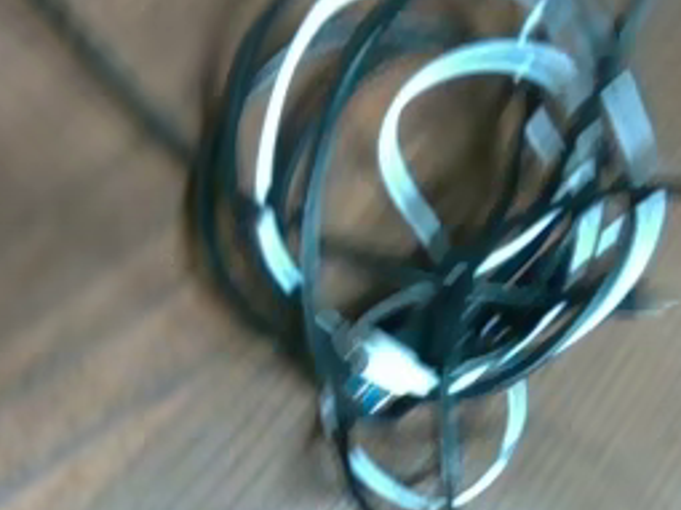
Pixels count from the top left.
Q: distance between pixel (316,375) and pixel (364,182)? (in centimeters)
6.0

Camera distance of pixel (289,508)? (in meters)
0.228

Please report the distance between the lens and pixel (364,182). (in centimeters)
26.1

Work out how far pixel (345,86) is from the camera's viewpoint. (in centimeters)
25.1

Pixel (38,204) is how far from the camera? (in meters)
0.226

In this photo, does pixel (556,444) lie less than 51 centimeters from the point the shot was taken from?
yes

